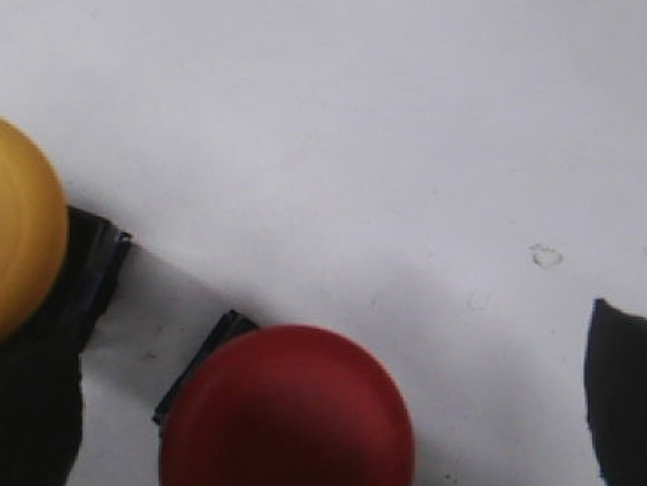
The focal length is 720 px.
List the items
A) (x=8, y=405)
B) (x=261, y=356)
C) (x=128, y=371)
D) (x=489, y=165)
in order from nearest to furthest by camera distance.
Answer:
(x=8, y=405) < (x=261, y=356) < (x=128, y=371) < (x=489, y=165)

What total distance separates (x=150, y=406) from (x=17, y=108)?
0.080m

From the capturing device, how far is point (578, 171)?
20.5cm

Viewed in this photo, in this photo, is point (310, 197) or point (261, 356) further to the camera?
point (310, 197)

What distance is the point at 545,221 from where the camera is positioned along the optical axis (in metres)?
0.201

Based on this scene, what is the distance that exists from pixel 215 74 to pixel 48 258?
9.4 cm

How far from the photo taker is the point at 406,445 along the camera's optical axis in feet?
0.375

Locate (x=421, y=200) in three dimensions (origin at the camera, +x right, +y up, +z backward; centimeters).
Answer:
(2.7, 1.1, -19.6)

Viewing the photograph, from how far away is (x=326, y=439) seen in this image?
0.111 m

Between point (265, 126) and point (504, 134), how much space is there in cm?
6.7

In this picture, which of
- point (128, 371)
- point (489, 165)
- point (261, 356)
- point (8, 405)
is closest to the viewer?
point (8, 405)

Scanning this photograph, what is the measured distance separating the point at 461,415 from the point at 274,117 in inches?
3.60

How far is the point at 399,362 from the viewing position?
19.0 centimetres

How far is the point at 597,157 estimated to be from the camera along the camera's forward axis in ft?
0.677

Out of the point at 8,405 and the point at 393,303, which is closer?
the point at 8,405

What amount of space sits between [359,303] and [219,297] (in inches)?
1.41

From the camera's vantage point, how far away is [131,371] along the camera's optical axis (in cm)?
17.9

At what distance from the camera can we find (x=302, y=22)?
196mm

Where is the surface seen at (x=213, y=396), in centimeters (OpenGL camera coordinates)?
(-1.6, -2.3, -10.9)

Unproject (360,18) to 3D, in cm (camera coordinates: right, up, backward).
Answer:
(1.0, 6.3, -19.9)

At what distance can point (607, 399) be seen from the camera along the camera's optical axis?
9.9cm

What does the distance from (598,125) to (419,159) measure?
0.055 m

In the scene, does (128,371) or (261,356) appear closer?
(261,356)
